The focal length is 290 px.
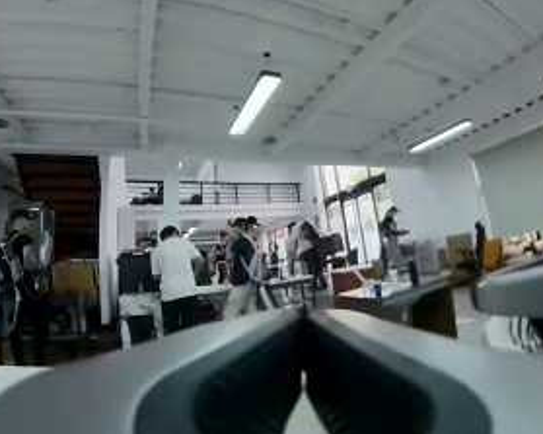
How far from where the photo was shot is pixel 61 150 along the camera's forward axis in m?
3.308

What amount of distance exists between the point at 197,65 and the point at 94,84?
3.543 feet

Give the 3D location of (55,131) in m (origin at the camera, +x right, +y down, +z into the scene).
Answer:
(-2.761, -0.977, 3.215)

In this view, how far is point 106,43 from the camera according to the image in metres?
1.979

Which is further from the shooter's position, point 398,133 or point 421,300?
point 398,133

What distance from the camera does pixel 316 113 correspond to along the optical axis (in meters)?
3.140

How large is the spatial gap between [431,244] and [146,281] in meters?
4.650

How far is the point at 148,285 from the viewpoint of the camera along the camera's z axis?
3.570 meters

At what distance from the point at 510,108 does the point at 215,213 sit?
515.4cm

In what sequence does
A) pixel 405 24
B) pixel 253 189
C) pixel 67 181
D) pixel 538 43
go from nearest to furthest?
pixel 405 24 < pixel 538 43 < pixel 67 181 < pixel 253 189

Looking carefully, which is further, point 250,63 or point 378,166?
point 378,166

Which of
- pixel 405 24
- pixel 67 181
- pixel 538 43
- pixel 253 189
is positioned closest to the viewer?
pixel 405 24

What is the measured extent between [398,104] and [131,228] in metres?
4.595

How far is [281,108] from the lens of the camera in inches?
132.97

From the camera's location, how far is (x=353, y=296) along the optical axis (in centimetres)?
200.3

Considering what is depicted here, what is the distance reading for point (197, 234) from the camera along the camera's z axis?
18.290ft

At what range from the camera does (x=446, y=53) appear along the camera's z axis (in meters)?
2.355

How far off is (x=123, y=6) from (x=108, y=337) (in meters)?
3.349

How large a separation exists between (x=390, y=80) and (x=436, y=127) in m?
1.436

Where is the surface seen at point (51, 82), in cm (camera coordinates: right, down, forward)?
(-216.6, -120.2, 232.6)

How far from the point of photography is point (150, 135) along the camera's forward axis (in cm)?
369.5

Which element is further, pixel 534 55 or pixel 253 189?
pixel 253 189

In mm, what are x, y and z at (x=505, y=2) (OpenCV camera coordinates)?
(1968, -1734, 1616)
